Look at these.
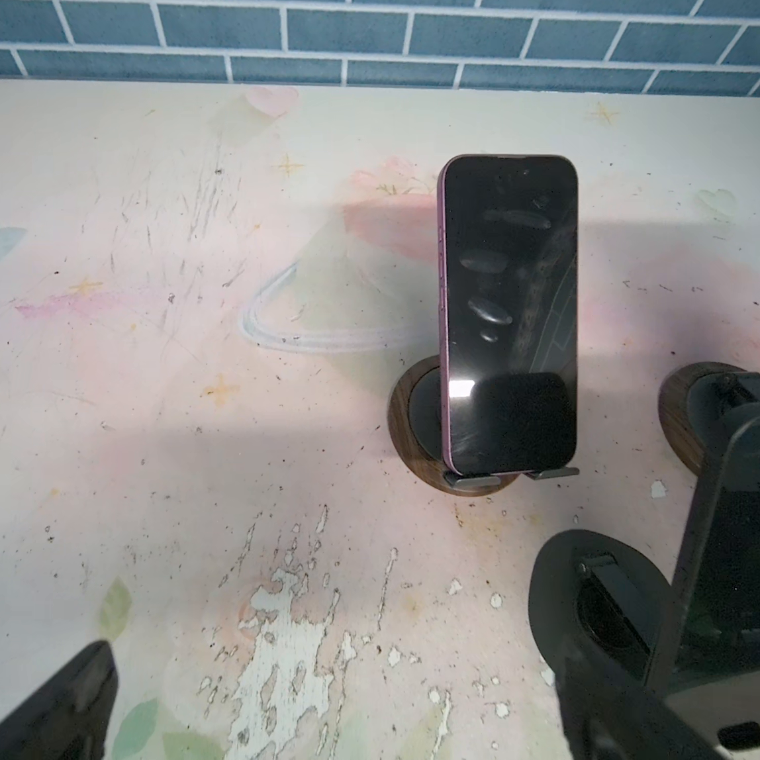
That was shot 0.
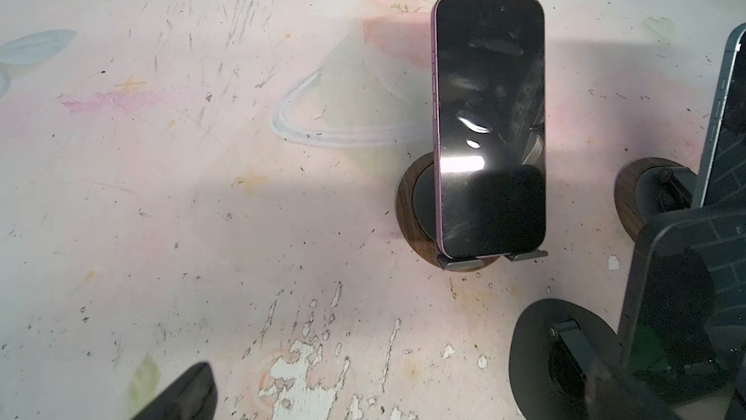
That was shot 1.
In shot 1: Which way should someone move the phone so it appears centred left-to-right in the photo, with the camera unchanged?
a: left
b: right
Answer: a
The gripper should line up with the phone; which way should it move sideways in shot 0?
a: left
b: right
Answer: b
